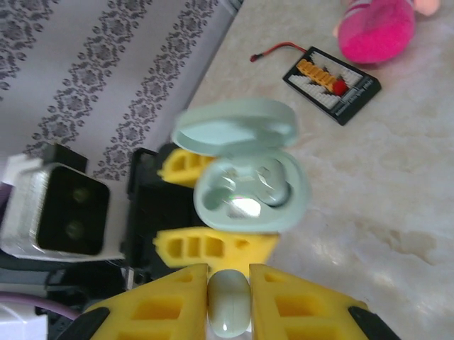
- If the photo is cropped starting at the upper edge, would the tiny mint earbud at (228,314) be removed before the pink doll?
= no
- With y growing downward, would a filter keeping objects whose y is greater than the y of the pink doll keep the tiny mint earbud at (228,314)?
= yes
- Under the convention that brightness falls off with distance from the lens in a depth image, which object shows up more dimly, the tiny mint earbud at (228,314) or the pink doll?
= the pink doll
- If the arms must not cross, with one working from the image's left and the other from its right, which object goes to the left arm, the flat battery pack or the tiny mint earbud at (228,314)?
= the tiny mint earbud
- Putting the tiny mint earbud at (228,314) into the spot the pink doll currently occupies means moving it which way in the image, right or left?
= right
